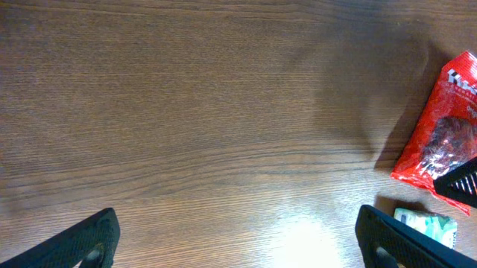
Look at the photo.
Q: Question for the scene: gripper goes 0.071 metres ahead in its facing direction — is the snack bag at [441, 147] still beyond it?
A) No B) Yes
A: B
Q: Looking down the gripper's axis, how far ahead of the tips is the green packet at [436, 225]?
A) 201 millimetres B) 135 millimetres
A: B
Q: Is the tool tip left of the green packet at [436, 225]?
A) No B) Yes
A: B
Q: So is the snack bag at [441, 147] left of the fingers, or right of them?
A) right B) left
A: A
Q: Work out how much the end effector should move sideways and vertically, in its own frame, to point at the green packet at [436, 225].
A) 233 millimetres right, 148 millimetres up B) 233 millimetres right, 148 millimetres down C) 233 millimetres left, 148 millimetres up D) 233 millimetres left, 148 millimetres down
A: B
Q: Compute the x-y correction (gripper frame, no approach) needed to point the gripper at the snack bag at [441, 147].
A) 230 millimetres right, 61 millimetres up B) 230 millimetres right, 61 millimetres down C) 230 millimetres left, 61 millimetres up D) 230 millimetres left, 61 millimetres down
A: B
